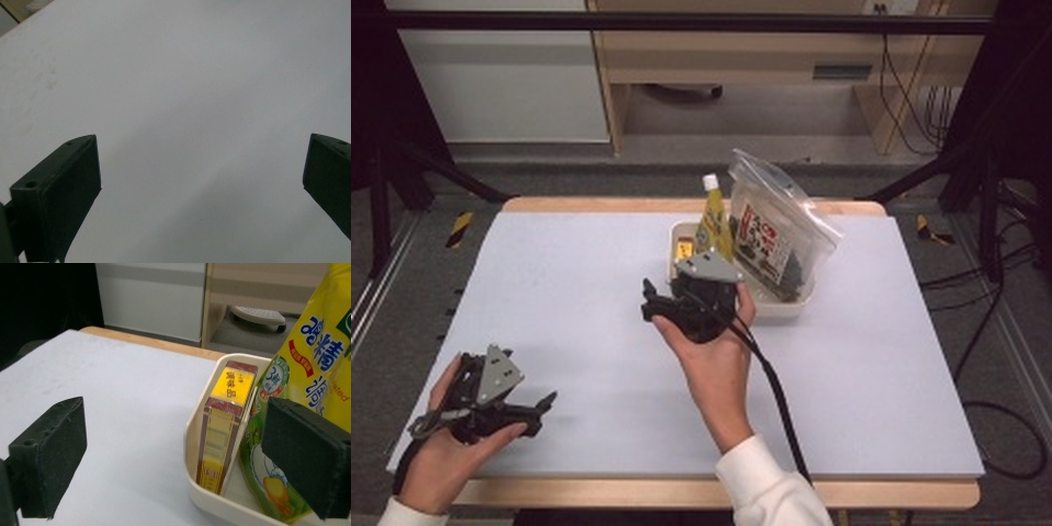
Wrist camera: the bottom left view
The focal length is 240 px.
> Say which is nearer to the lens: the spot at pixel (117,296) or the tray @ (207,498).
tray @ (207,498)
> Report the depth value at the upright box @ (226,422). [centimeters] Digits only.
15.5
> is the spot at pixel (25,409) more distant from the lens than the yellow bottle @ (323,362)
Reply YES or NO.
YES.
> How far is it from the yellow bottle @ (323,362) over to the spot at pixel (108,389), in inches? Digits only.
10.9
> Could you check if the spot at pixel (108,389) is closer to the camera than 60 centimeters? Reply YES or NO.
YES.
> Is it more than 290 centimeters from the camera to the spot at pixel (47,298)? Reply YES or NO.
NO.
